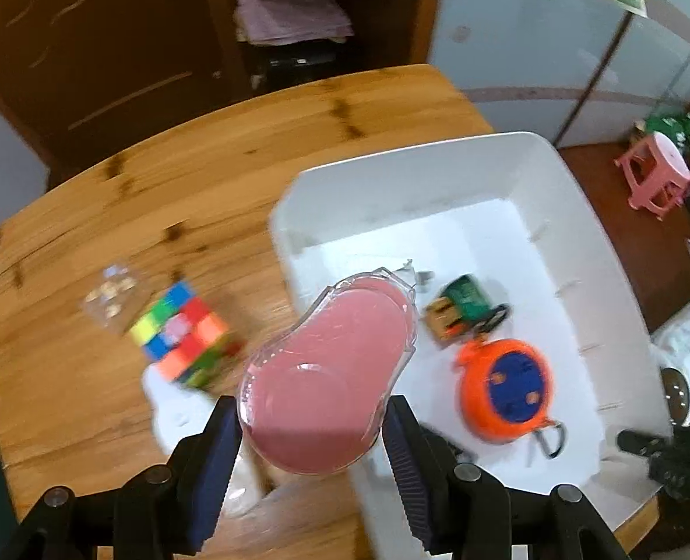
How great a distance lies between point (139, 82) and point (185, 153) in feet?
3.47

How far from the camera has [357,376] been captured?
11.8 cm

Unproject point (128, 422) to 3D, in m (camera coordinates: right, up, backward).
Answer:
(-0.183, -0.119, -0.246)

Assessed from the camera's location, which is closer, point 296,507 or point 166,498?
point 166,498

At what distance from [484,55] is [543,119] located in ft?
1.56

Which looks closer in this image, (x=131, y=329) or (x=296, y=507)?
(x=296, y=507)

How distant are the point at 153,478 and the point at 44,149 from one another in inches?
62.73

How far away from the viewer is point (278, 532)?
0.22 meters

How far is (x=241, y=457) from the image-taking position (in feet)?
0.73

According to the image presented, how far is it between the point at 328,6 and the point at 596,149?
135.2 centimetres

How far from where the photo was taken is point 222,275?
29.9 centimetres

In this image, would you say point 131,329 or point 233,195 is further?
point 233,195

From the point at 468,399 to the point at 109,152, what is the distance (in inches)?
61.98

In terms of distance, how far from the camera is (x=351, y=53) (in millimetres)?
882

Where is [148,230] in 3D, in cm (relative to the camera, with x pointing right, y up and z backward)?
(-19.2, 5.3, -31.4)

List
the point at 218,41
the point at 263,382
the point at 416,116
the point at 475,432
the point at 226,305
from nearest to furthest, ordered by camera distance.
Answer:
the point at 263,382 < the point at 475,432 < the point at 226,305 < the point at 416,116 < the point at 218,41

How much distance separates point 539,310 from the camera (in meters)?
0.29

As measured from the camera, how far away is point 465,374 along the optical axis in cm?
25.2

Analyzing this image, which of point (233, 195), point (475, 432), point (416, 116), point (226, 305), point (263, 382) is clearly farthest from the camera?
point (416, 116)

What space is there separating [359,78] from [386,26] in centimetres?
44.7

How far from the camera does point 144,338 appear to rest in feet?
0.72

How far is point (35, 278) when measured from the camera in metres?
0.29

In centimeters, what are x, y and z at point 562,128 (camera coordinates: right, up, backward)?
(86.8, 61.5, -114.1)
